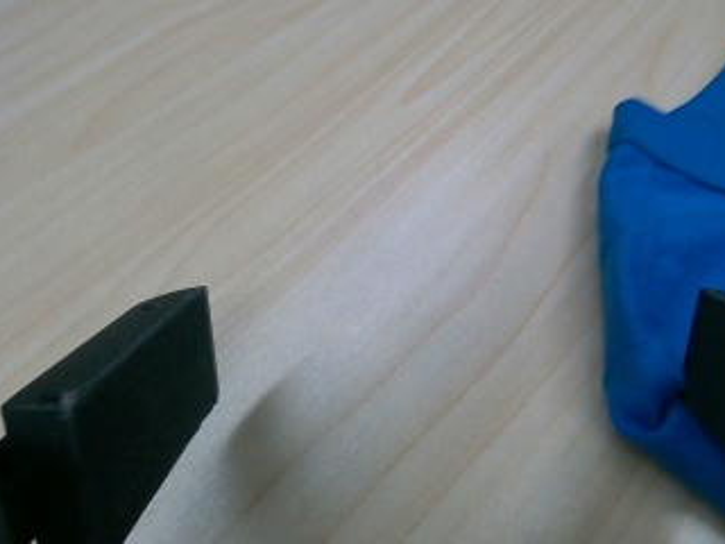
the spot at (x=184, y=234) distance from lens ... 14cm
sensor-to-spot at (x=626, y=295) distance ... 9cm
the spot at (x=583, y=241) range from camera ... 12cm
distance from camera to the spot at (x=517, y=517) ... 9cm
depth to the spot at (x=363, y=245) ... 13cm
lens-to-spot at (x=393, y=388) distance ... 11cm
the spot at (x=148, y=148) depth ... 15cm
